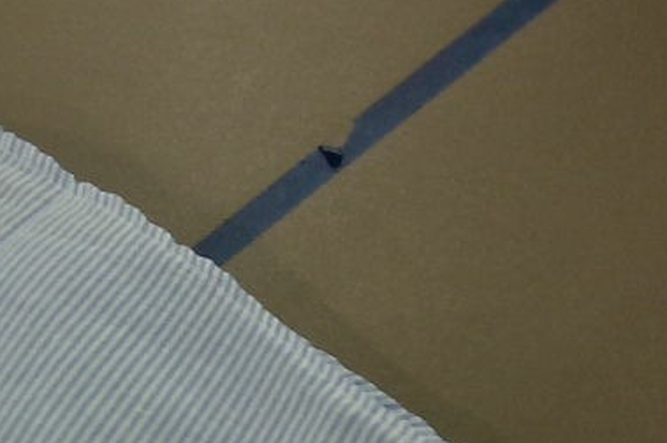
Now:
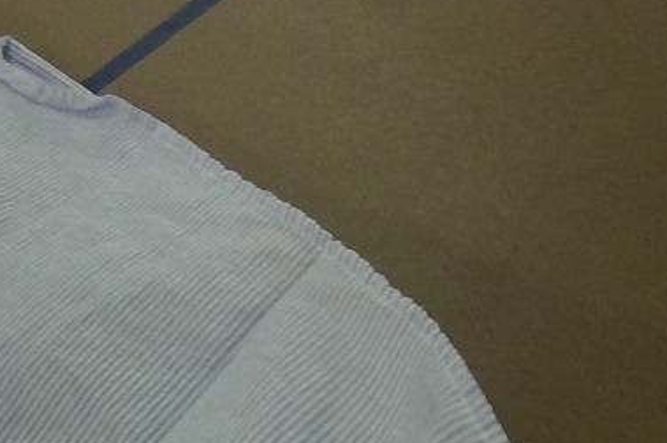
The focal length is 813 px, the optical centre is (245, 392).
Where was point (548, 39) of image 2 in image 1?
out of view
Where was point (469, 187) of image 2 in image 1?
out of view
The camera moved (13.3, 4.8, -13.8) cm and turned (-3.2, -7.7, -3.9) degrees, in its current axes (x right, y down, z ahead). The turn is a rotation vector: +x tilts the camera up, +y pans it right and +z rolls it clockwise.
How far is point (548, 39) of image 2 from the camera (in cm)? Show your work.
Same point in image 1: out of view, so can't triangulate
Estimated depth ≈ 27.9 cm
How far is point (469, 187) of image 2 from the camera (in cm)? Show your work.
Same point in image 1: out of view, so can't triangulate
Estimated depth ≈ 27.0 cm
